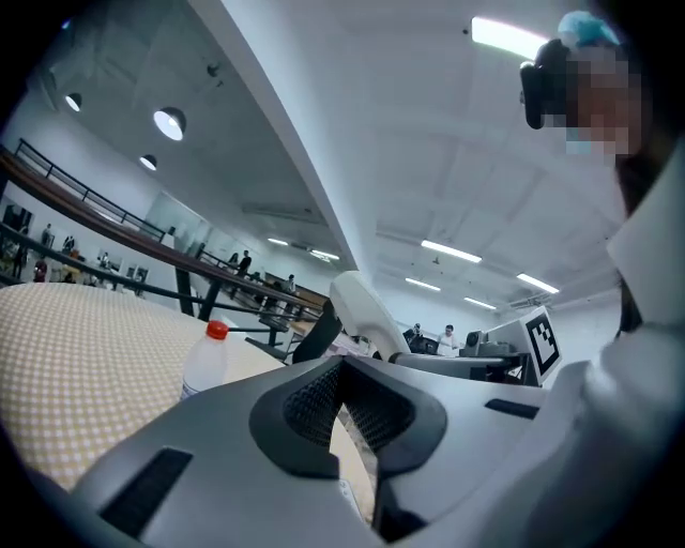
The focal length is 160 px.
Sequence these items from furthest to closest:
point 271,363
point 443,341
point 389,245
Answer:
point 389,245 > point 443,341 > point 271,363

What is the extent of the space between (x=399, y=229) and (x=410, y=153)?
214.7cm

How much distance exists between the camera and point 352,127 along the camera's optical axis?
65.89 inches

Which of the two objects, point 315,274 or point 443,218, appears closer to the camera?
point 443,218

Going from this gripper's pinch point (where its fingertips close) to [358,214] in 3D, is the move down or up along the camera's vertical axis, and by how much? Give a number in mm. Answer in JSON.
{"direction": "up", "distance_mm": 1135}

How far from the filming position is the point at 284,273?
6.182 meters

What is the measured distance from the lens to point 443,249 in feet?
9.377

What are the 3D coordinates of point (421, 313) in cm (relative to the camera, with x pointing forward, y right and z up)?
(543.7, 287.6, -139.5)

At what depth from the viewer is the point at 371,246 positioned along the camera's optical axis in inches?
179.65

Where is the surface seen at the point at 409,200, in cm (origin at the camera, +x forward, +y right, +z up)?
(312.0, 143.8, 158.0)

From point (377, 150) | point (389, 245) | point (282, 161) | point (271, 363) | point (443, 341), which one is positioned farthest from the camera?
point (389, 245)

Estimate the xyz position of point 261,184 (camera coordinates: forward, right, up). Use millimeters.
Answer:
(4090, -2343, 2642)

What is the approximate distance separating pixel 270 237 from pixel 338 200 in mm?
5578

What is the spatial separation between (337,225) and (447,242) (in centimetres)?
323.3

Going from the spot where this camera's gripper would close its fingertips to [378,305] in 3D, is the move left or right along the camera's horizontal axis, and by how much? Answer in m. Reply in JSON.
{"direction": "right", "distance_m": 0.024}

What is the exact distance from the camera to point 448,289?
5450 mm

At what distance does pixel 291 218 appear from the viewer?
534.8 cm

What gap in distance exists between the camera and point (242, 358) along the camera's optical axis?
0.523 metres

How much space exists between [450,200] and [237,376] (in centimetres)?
378.9

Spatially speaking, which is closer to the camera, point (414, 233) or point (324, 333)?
point (324, 333)

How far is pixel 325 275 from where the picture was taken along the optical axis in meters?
5.991

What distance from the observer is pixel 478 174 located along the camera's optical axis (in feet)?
6.325

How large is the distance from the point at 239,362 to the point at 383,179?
11.419 feet

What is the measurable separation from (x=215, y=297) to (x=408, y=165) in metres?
3.250

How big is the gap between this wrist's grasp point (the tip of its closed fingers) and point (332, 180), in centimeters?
194.8

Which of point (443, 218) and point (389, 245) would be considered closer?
point (443, 218)

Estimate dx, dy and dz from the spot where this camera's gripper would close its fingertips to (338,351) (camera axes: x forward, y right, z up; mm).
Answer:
(1289, -36, -654)
